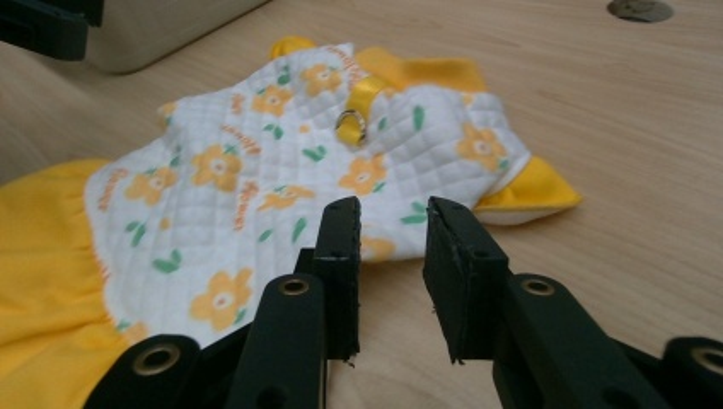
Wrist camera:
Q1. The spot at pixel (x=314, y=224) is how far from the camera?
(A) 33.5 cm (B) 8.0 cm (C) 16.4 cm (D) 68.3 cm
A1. C

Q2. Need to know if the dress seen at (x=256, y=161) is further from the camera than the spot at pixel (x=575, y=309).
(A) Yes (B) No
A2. A

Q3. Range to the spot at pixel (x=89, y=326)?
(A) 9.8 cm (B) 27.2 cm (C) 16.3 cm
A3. C

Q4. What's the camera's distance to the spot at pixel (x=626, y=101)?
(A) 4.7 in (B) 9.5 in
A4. B

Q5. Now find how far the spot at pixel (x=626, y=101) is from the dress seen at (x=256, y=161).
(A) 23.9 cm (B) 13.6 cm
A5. A

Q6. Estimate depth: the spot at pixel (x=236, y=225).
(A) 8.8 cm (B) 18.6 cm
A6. B

